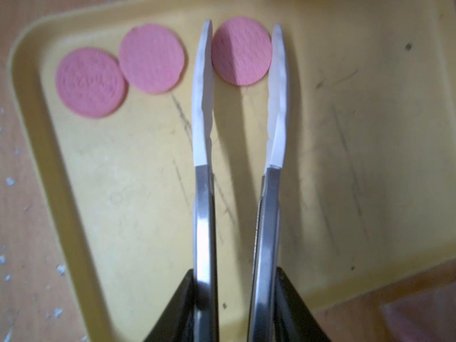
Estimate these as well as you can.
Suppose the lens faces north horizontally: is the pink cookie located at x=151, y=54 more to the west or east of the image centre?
west
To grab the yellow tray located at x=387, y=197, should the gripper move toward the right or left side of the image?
right
